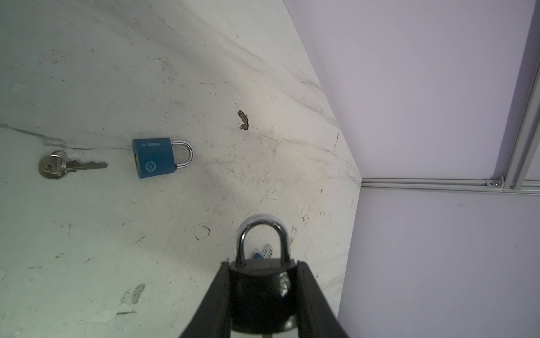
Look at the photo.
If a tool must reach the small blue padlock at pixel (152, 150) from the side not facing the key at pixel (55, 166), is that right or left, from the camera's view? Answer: right
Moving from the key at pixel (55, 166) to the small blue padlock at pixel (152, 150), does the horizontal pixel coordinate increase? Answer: yes
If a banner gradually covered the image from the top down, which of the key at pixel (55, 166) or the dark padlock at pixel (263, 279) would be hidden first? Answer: the key
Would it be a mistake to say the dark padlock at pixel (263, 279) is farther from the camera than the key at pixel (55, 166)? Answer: yes
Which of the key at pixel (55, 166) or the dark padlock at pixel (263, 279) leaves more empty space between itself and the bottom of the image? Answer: the key
